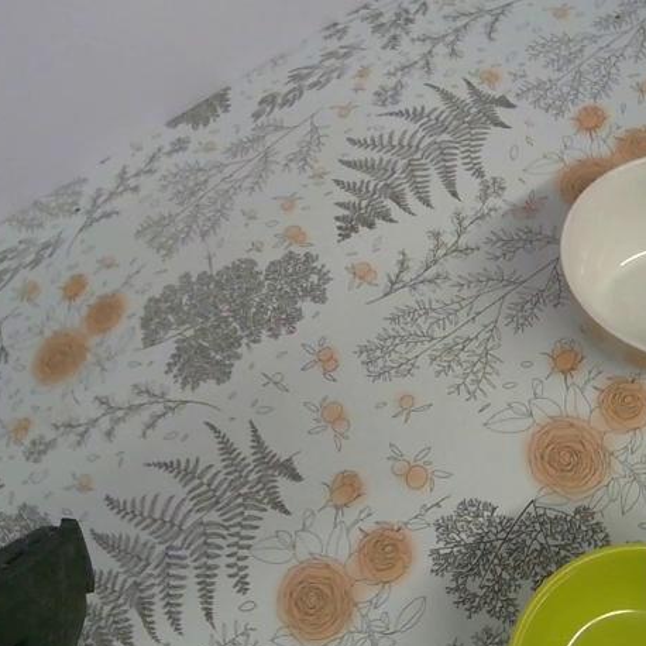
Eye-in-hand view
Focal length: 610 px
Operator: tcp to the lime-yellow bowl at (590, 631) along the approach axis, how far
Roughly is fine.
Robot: About 11cm.
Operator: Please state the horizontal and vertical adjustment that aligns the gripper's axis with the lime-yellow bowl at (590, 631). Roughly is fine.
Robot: It's 10cm right and 15cm down.
